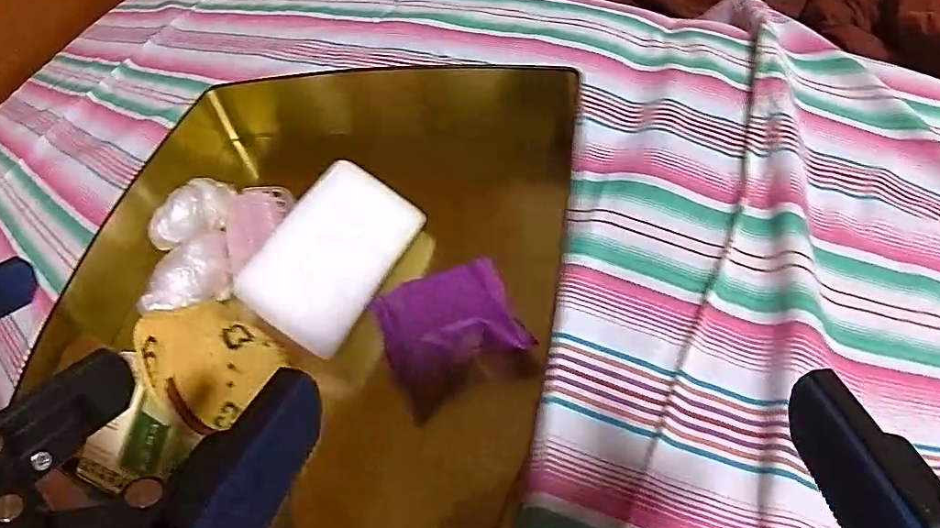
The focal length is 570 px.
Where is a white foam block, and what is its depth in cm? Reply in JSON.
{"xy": [324, 265], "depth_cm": 25.1}
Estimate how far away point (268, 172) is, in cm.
35.2
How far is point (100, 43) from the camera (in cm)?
57.7
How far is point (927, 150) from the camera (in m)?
0.32
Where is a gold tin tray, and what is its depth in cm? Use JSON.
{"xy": [476, 145], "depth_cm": 34.8}
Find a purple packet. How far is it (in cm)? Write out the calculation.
Location: (441, 323)
Opposite edges: (388, 362), (508, 309)
Span in pixels = √((508 - 388)² + (362 - 309)²) = 131 px
Real span ≈ 5.6 cm
Depth = focal length · real span / span in pixels = 570 · 5.6 / 131 = 24.4 cm
